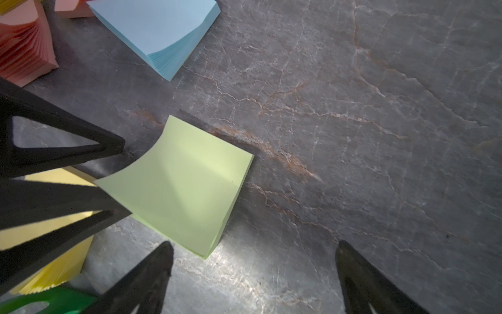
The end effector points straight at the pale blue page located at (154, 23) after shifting 8.3 centimetres to the left and 11.2 centimetres up.
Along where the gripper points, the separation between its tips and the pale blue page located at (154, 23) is 11.2 centimetres.
